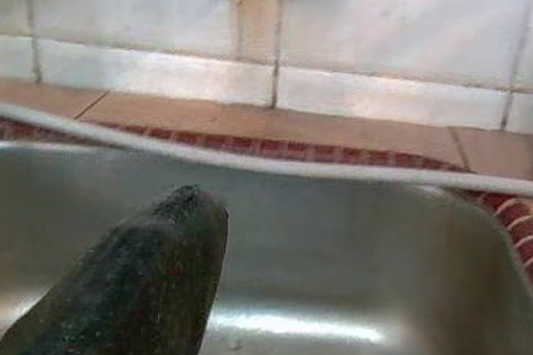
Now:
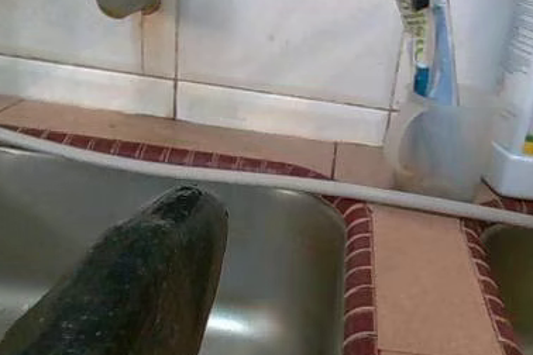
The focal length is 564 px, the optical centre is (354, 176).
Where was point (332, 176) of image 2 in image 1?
[467, 168]
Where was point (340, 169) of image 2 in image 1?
[474, 160]
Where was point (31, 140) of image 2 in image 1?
[134, 138]
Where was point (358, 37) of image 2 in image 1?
[481, 10]
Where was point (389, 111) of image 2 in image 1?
[510, 92]
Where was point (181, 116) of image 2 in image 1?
[282, 104]
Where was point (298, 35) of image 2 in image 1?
[414, 11]
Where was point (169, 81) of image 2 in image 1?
[269, 66]
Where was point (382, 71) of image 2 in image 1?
[505, 47]
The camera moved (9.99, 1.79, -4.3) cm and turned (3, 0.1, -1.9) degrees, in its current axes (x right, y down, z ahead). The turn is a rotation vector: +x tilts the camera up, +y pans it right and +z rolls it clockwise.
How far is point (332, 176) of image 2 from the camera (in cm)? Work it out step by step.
In image 1: (467, 168)
Lens distortion: small
Corrected for the turn = (467, 168) rotated by (-3, -0.1, 1.9) degrees = (466, 201)
Shift in x = 466 - 332 = 134 px
Pixels from centre = 466 - 354 = 112 px
Depth = (focal length · move right - pixels from centre · move ahead) / shift = (564 · 9.99 - 112 · (-4.3)) / 134 = (5634.36 - (-481.6)) / 134 = 6115.96 / 134 = 45.6 cm
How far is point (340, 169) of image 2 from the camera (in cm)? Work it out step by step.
In image 1: (474, 160)
Lens distortion: small
Corrected for the turn = (474, 160) rotated by (-3, -0.1, 1.9) degrees = (473, 194)
Shift in x = 473 - 340 = 133 px
Pixels from centre = 473 - 354 = 119 px
Depth = (focal length · move right - pixels from centre · move ahead) / shift = (564 · 9.99 - 119 · (-4.3)) / 133 = (5634.36 - (-511.7)) / 133 = 6146.06 / 133 = 46.2 cm
